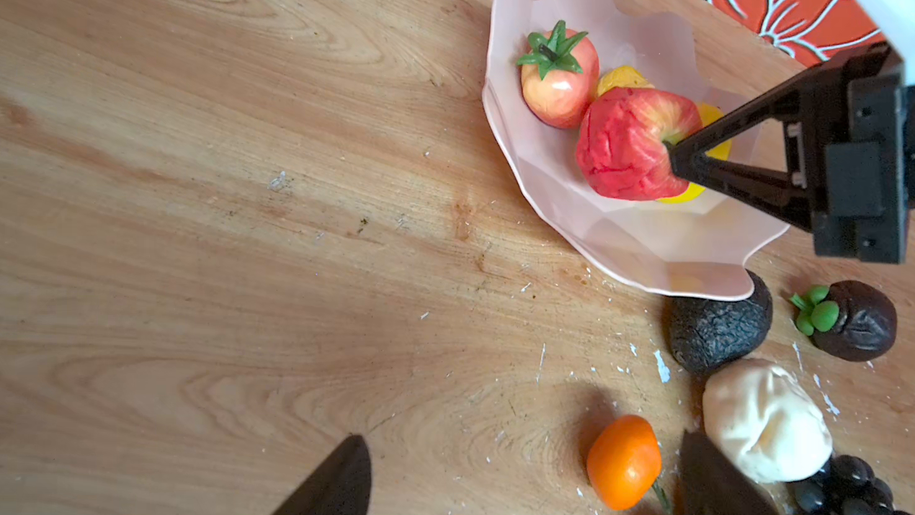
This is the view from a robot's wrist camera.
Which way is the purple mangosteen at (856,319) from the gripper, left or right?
right

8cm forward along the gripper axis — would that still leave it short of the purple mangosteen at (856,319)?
yes

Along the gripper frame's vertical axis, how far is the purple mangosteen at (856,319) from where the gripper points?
12.4cm down

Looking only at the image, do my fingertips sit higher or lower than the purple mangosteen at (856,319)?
lower

